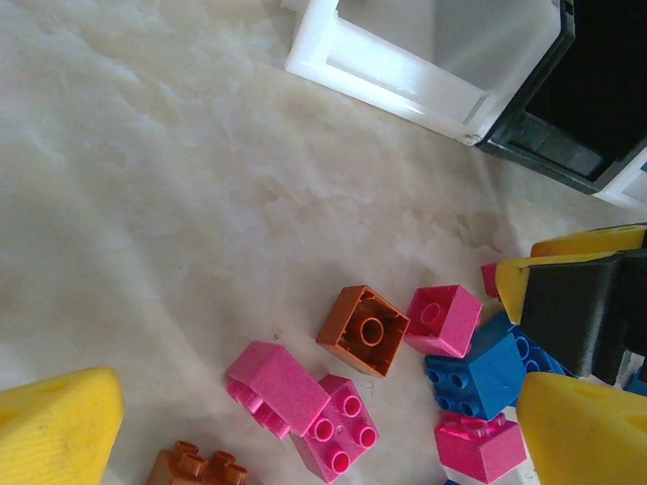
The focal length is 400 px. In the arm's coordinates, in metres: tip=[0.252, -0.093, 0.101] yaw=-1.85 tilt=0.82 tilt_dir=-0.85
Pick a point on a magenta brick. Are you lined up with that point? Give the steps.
Magenta brick: pixel (342, 433)
Spot straight below the gripper: (215, 362)
Offset right in the picture ≈ 0.052 m
Offset up in the picture ≈ -0.031 m
Picture right, in the arm's axes = (cos(yaw), sin(yaw)) = (cos(-1.85), sin(-1.85)) = (-0.276, -0.961)
Picture up, in the arm's axes = (-sin(yaw), cos(yaw)) = (0.961, -0.276)
Move = offset right × picture right + offset up × picture up = 0.052 × (-0.276, -0.961) + (-0.031) × (0.961, -0.276) = (-0.044, -0.041) m
New position = tip + move = (0.252, -0.093) + (-0.044, -0.041) = (0.208, -0.134) m
Distance to move = √((-0.044)² + (-0.041)²) = 0.060 m
Lined up (within 0.02 m)? 0.060 ≥ 0.02, so no
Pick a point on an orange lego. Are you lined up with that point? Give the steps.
Orange lego: pixel (362, 330)
Spot straight below the gripper: (215, 362)
Offset right in the picture ≈ 0.067 m
Offset up in the picture ≈ 0.013 m
Picture right, in the arm's axes = (cos(yaw), sin(yaw)) = (cos(-1.85), sin(-1.85)) = (-0.276, -0.961)
Picture up, in the arm's axes = (-sin(yaw), cos(yaw)) = (0.961, -0.276)
Move = offset right × picture right + offset up × picture up = 0.067 × (-0.276, -0.961) + 0.013 × (0.961, -0.276) = (-0.006, -0.068) m
New position = tip + move = (0.252, -0.093) + (-0.006, -0.068) = (0.246, -0.161) m
Distance to move = √((-0.006)² + (-0.068)²) = 0.068 m
Lined up (within 0.02 m)? 0.068 ≥ 0.02, so no
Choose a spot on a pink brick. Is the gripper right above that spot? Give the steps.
Pink brick: pixel (270, 384)
Spot straight below the gripper: (215, 362)
Offset right in the picture ≈ 0.012 m
Offset up in the picture ≈ -0.006 m
Picture right, in the arm's axes = (cos(yaw), sin(yaw)) = (cos(-1.85), sin(-1.85)) = (-0.276, -0.961)
Picture up, in the arm's axes = (-sin(yaw), cos(yaw)) = (0.961, -0.276)
Move = offset right × picture right + offset up × picture up = 0.012 × (-0.276, -0.961) + (-0.006) × (0.961, -0.276) = (-0.009, -0.010) m
New position = tip + move = (0.252, -0.093) + (-0.009, -0.010) = (0.243, -0.103) m
Distance to move = √((-0.009)² + (-0.010)²) = 0.013 m
Lined up (within 0.02 m)? 0.013 < 0.02, so yes
